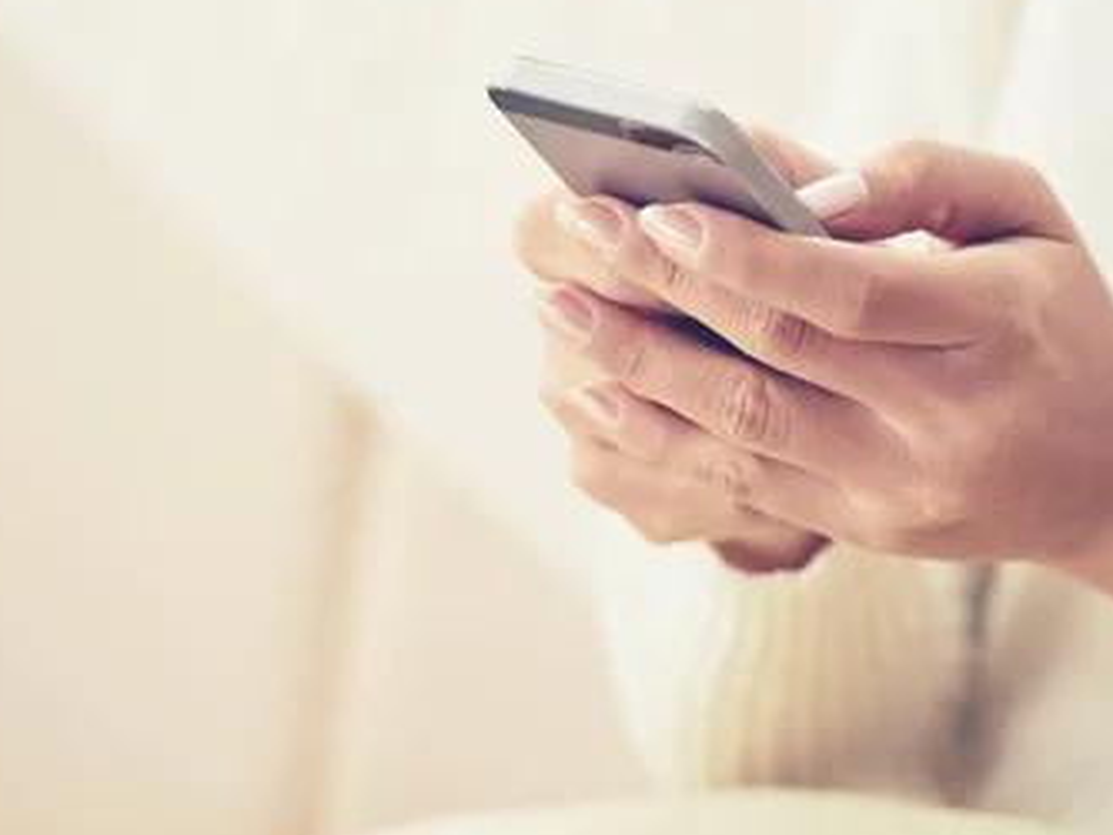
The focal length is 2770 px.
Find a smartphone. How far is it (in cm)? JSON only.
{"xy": [643, 145], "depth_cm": 59.4}
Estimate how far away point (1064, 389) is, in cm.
66.5
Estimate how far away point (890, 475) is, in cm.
66.2
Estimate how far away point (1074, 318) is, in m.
0.66
